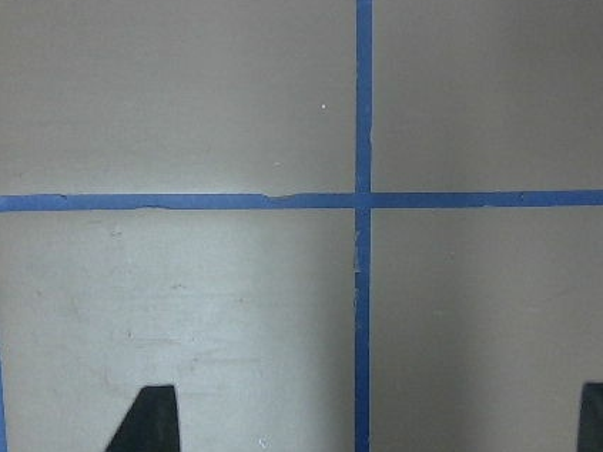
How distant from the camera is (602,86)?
40.9 cm

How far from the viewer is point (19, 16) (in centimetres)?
41.3

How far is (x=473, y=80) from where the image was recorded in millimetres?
411

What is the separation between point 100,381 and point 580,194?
0.33 metres

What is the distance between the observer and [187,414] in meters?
0.44

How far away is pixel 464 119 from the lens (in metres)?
0.41

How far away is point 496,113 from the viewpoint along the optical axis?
41.3 centimetres

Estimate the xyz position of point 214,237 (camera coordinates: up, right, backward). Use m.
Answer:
(-0.007, -0.055, -0.426)

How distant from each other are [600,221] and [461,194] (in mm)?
91

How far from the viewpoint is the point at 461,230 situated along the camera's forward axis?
0.42 metres

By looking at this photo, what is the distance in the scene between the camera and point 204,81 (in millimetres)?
415

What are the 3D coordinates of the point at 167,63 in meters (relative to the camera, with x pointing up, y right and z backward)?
(0.100, -0.082, -0.414)

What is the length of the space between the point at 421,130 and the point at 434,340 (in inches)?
5.32

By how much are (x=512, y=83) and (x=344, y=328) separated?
187 mm

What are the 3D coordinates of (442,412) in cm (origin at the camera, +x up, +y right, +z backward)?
(-12.3, 9.3, -43.5)

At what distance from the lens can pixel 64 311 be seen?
17.07 inches

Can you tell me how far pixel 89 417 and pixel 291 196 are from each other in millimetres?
197

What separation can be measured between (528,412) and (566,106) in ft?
0.66
